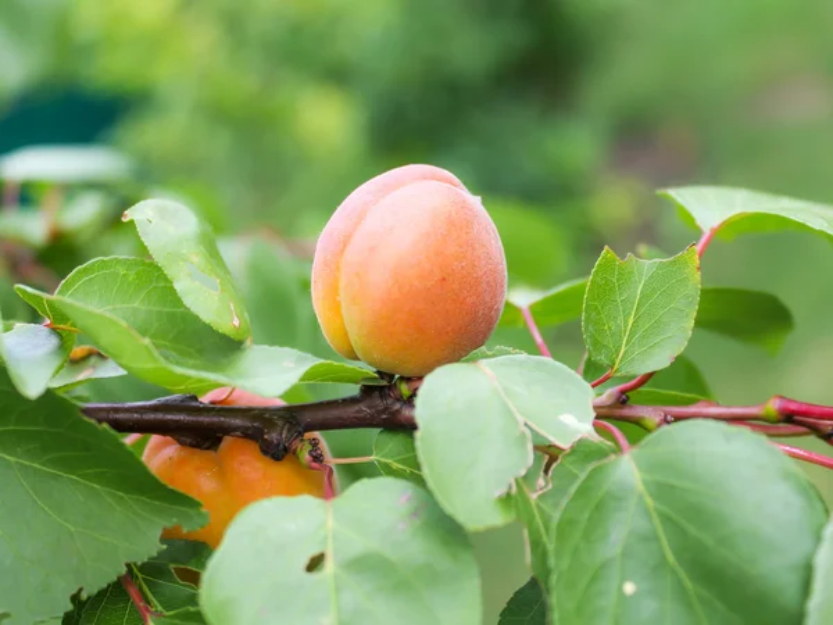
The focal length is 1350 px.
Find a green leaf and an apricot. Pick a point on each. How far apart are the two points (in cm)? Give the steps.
Green leaf: pixel (172, 334), depth ≈ 31.4 cm
Apricot: pixel (410, 271), depth ≈ 29.5 cm
Difference in the image plane ≈ 5.7 cm
Depth difference = 31.4 - 29.5 = 1.9 cm
Straight-line distance = √(difference in the image plane² + depth difference²) = √(5.7² + 1.9²) = 6.0 cm
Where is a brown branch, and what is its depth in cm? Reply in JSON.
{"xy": [256, 420], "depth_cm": 31.2}
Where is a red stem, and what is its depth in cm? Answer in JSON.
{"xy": [776, 429], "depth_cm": 31.6}
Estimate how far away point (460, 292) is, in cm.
29.9
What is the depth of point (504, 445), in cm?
27.1
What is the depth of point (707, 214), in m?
0.372
